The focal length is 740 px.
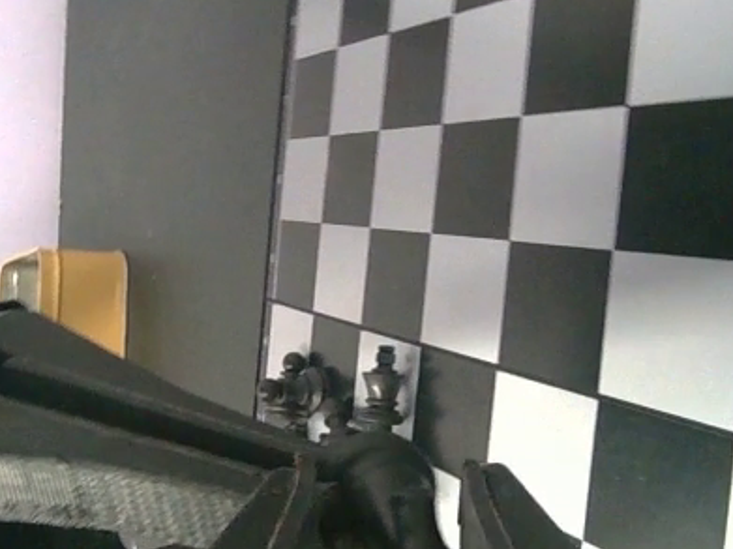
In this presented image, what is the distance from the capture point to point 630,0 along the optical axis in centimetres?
15.8

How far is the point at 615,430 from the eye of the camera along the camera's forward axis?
0.158 metres

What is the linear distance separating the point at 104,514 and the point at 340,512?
0.032 m

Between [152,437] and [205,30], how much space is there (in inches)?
13.53

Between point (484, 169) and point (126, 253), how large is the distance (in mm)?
380

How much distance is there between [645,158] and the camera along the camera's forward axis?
154mm

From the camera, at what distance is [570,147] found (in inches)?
6.72

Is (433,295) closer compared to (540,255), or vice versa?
(540,255)

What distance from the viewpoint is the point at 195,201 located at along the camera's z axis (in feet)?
1.349

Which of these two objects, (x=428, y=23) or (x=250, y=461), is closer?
(x=250, y=461)

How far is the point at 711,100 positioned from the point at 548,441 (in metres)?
0.083

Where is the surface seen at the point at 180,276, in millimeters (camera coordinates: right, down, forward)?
(-107, 1, 423)

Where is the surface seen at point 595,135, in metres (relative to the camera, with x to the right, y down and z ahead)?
(0.052, -0.031, 0.165)

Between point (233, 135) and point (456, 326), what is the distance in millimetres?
212

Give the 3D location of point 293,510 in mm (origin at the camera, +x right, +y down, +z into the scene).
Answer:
(-8, 25, 78)

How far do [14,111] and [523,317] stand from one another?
0.741 metres

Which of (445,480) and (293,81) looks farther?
(293,81)

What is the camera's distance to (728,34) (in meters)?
0.140

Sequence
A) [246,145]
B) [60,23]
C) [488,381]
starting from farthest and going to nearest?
1. [60,23]
2. [246,145]
3. [488,381]

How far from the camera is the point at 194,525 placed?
10.1 cm

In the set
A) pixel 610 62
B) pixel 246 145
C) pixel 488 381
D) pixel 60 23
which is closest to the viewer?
pixel 610 62

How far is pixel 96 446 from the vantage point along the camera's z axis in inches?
4.00

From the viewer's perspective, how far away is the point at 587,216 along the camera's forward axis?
166mm
